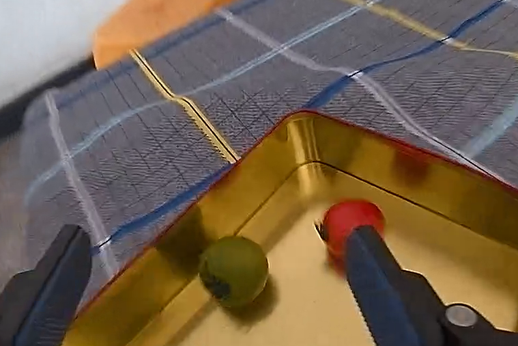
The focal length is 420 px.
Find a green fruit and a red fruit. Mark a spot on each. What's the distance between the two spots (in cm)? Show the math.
Green fruit: pixel (233, 264), depth ≈ 19.7 cm
Red fruit: pixel (347, 215), depth ≈ 20.4 cm
Offset across the image ≈ 6.2 cm
Depth offset = 20.4 − 19.7 = 0.7 cm
Straight-line distance = √(offset across the image² + depth offset²) = √(6.2² + 0.7²) = 6.2 cm
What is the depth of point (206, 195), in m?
0.215
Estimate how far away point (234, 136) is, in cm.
30.9
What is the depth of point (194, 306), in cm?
22.0
